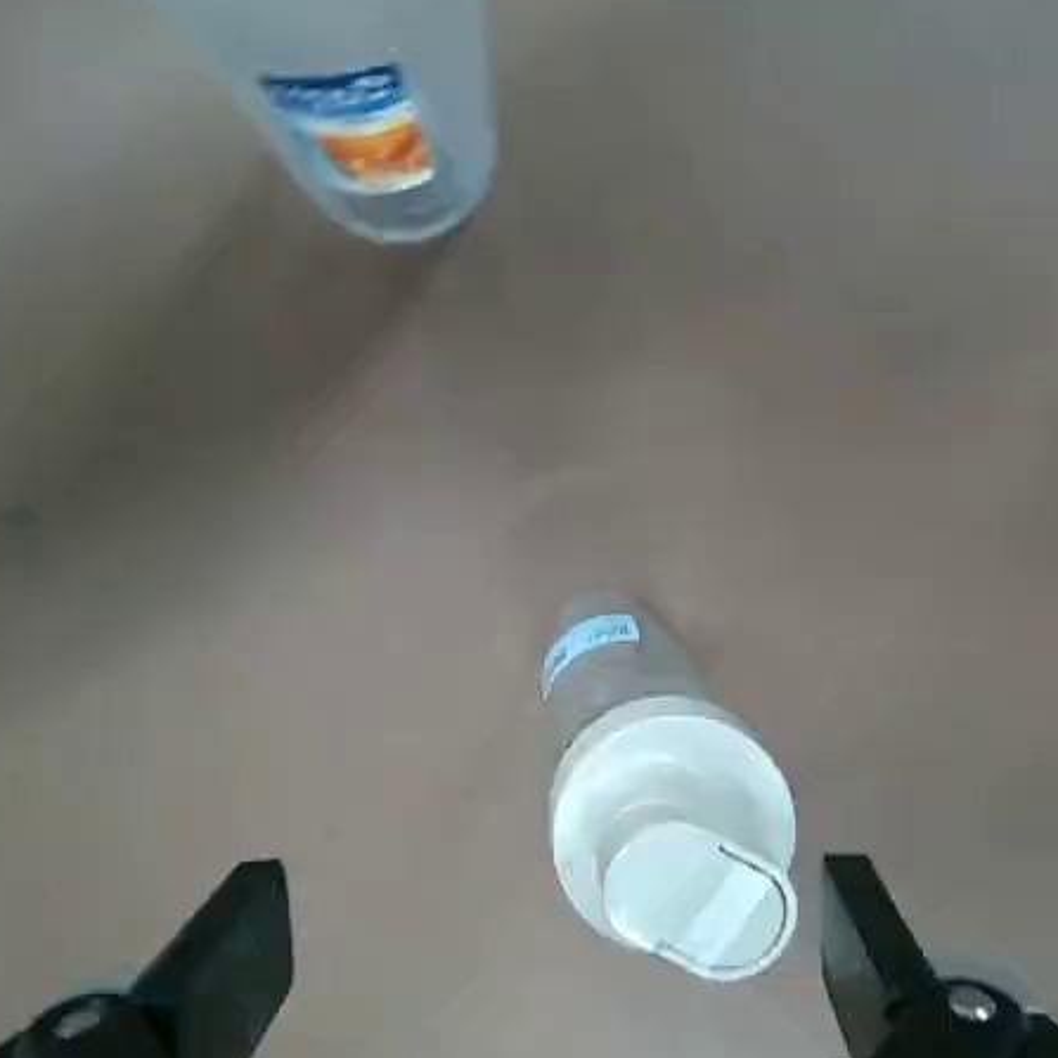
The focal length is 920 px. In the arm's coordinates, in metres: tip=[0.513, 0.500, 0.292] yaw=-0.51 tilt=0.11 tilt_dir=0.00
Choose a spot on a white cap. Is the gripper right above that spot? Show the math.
White cap: at (673, 865)
Spot straight below the gripper: (543, 621)
Error right in the image ≈ 0.022 m
Error up in the image ≈ -0.013 m
Image right, in the arm's axes = (cos(yaw), sin(yaw)) = (cos(-0.51), sin(-0.51)) = (0.873, -0.488)
Image up, in the arm's axes = (-sin(yaw), cos(yaw)) = (0.488, 0.873)
Move = error right × image right + error up × image up = 0.022 × (0.873, -0.488) + (-0.013) × (0.488, 0.873) = (0.013, -0.022) m
New position = tip + move = (0.513, 0.500) + (0.013, -0.022) = (0.526, 0.478) m
Length of the move = √(0.013² + (-0.022)²) = 0.026 m
Lined up (within 0.02 m)? 0.026 ≥ 0.02, so no
